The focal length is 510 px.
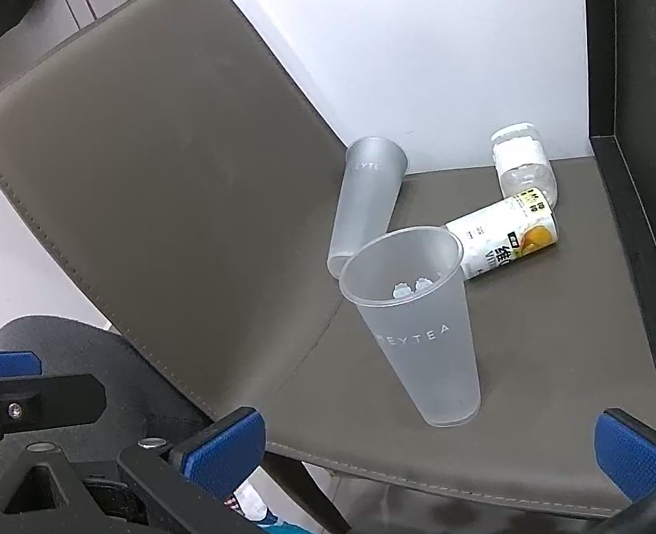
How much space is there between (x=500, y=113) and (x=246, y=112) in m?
0.28

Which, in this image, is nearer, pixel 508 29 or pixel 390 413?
pixel 390 413

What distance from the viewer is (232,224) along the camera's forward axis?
0.49 metres

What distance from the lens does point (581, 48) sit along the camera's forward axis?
0.46m

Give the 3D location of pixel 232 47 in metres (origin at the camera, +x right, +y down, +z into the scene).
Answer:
(-0.110, -0.232, 0.510)

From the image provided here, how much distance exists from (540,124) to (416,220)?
0.599 feet

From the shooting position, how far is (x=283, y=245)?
53.8 centimetres

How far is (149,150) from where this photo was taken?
1.384ft

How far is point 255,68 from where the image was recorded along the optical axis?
0.54 m

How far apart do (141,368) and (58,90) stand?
0.24m

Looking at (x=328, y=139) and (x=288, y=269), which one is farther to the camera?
(x=328, y=139)

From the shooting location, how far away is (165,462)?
82 mm

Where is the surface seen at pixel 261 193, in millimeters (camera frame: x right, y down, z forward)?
(-69, -75, 526)

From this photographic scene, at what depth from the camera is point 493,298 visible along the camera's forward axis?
1.439ft

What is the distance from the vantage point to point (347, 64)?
56.6 centimetres

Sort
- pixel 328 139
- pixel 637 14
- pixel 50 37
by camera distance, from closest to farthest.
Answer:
pixel 637 14 → pixel 328 139 → pixel 50 37

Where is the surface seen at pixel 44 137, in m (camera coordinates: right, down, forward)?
(-0.223, -0.099, 0.345)

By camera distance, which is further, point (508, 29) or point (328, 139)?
point (328, 139)

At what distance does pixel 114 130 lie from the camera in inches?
15.52

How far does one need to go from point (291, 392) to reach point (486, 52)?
398mm

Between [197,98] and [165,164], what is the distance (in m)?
0.08

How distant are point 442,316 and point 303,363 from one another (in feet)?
0.72

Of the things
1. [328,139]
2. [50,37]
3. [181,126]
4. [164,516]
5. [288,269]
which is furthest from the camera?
[50,37]
